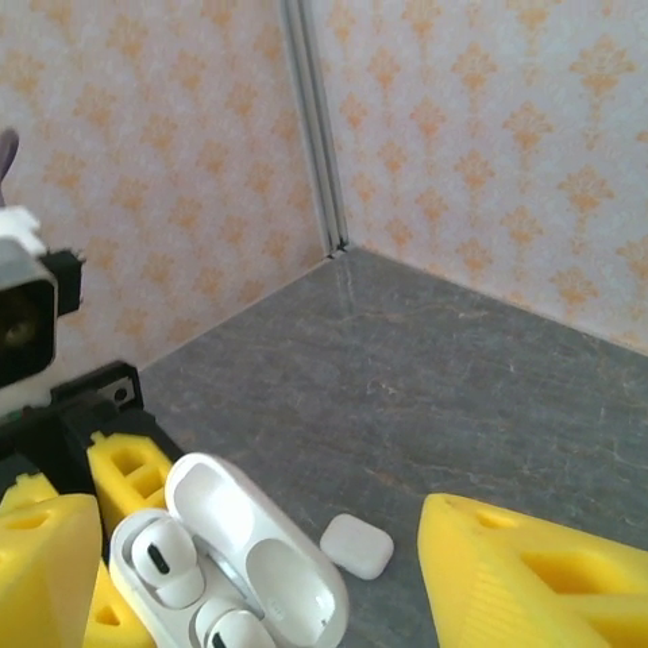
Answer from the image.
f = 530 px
Query: So in this shot, is the white charging case near (290, 586) right or left of the earbud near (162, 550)?
Result: right
Query: The earbud wider than 1 inch? Yes or no?
Result: no
